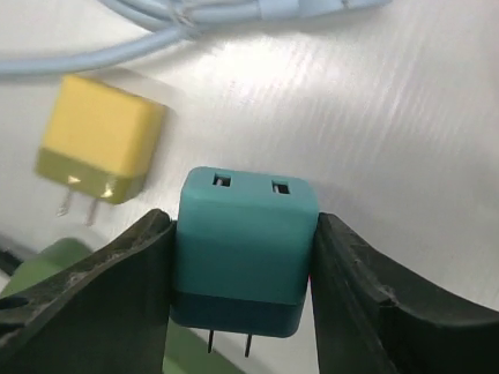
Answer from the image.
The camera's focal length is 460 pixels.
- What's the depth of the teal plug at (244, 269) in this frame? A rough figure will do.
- Close to 13 cm.
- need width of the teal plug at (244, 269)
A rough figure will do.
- Around 4 cm across.
